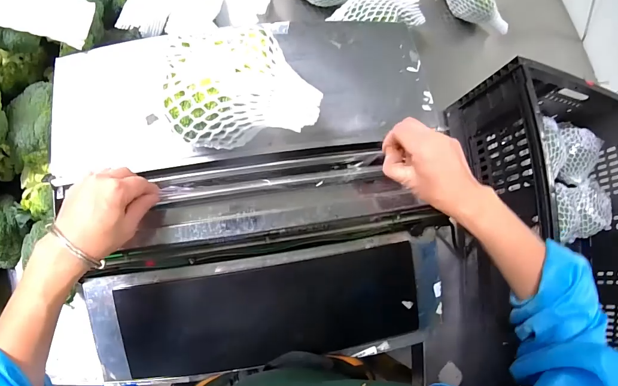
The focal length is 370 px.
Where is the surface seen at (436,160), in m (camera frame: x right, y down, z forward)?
(0.124, -0.032, 0.343)

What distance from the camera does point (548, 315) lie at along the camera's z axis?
0.272 m

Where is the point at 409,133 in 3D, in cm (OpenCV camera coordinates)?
(10.4, -6.1, 36.8)

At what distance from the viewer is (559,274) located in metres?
0.282

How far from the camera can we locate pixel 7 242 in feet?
1.372

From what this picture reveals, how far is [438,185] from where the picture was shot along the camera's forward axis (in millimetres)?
346

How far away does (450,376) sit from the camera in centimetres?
57.9

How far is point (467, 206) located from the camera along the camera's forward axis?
0.340m

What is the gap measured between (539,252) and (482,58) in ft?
2.170

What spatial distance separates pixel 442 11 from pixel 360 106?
0.511 meters

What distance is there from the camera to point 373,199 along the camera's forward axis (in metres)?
0.478

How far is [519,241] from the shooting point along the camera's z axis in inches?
12.63

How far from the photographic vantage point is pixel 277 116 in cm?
31.0

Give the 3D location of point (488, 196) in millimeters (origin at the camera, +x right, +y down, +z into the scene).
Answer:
(182, 2, 341)

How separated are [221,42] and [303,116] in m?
0.113
